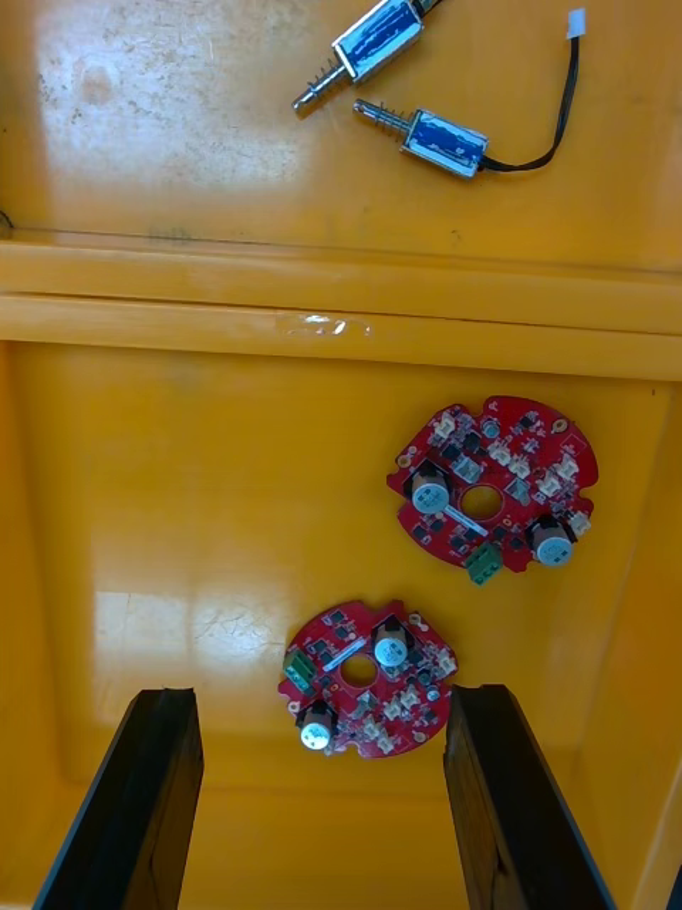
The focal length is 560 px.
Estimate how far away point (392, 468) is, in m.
0.264
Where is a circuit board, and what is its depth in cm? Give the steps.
Pixel: (408, 705)
Opposite edges: (314, 617), (424, 741)
Apparent span = √((424 - 314)² + (741 - 617)²) = 166 px
True span ≈ 9.2 cm
Distance = focal length × true span / apparent span = 560 × 9.2 / 166 = 31.0 cm
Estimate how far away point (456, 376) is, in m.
0.248
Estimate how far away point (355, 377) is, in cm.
25.0
